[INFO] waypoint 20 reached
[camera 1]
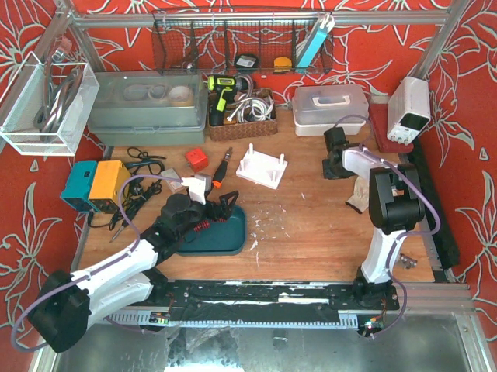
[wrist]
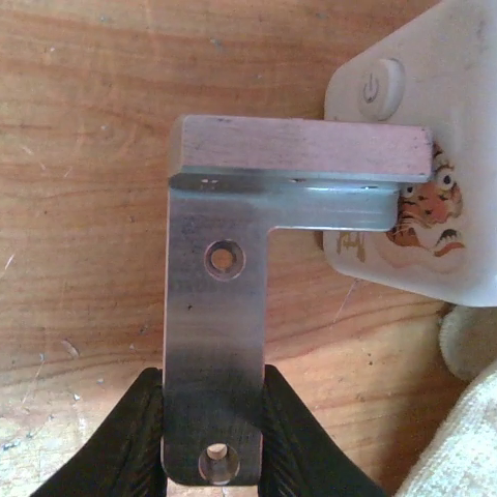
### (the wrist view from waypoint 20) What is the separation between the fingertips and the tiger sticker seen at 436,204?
From the end effector fingertips to the tiger sticker seen at 436,204 it is 62 mm.

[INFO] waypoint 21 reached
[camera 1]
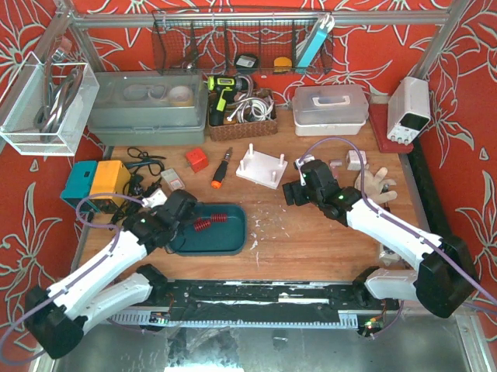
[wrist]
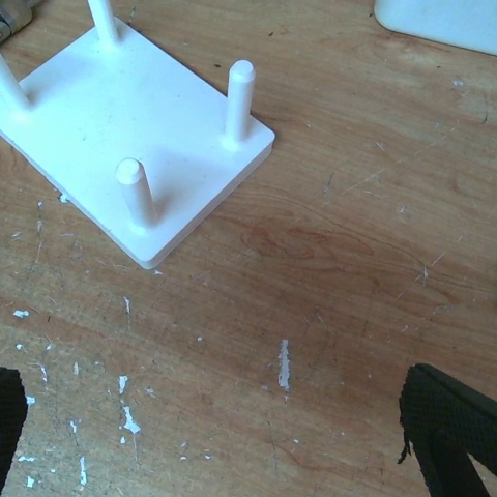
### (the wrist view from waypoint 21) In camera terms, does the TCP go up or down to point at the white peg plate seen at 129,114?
In the wrist camera frame, the gripper points at the white peg plate seen at 129,114 by going up.

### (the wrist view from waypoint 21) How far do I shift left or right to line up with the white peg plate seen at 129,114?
Measured sideways from the fingers, the position of the white peg plate seen at 129,114 is 57 mm to the left.

